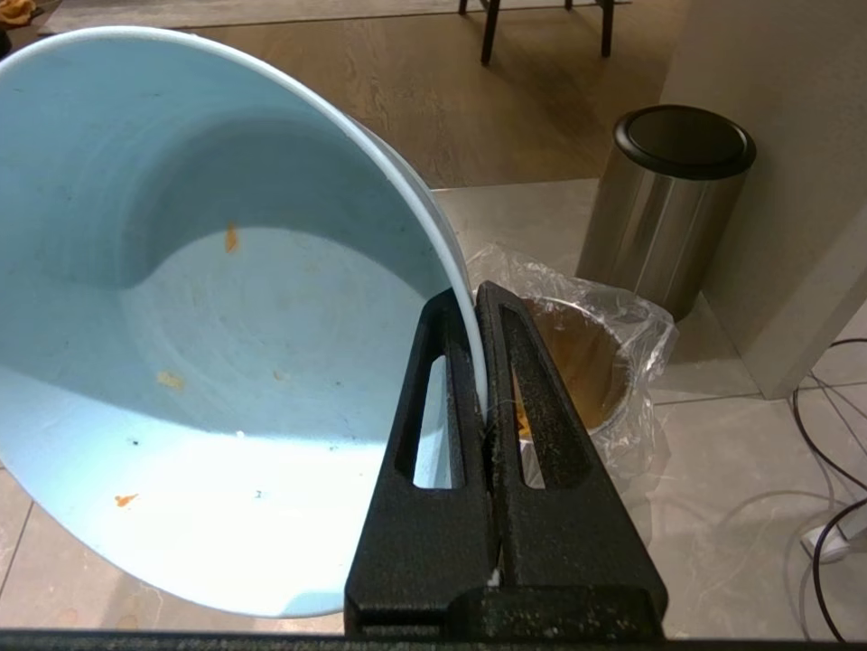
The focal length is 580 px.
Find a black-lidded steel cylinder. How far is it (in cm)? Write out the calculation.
Pixel: (682, 156)
Edge pixels: (602, 177), (723, 228)
Span in the image = √((723 - 602)² + (228 - 177)²) = 131 px
Physical span ≈ 19.6 cm
Distance = focal length × physical span / span in the image = 580 × 19.6 / 131 = 86.8 cm
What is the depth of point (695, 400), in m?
0.914
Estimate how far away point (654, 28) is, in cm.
200.6
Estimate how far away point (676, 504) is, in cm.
80.2
